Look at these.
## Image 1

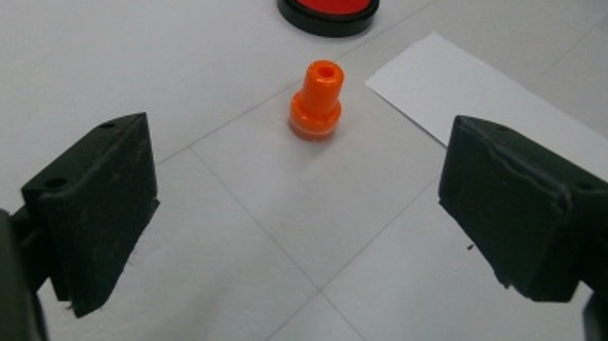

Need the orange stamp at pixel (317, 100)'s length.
around 0.039 m

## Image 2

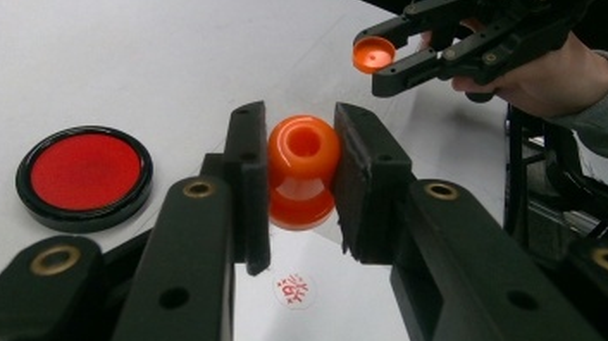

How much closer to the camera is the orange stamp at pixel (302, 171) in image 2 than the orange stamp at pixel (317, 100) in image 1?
0.076 m

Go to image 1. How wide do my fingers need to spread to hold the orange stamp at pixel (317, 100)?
around 0.024 m

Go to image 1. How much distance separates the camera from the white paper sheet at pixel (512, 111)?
around 0.218 m

